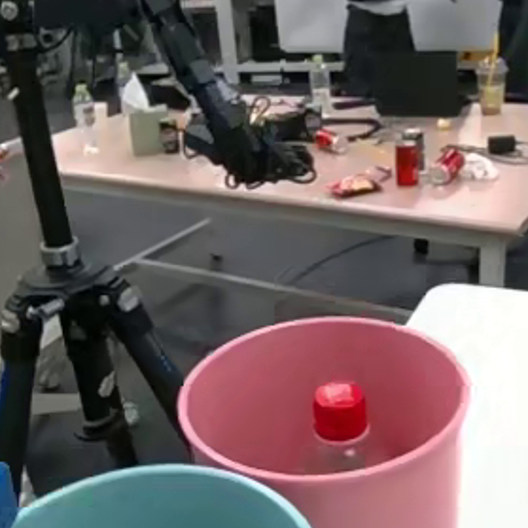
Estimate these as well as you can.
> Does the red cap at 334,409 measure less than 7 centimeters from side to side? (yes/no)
yes
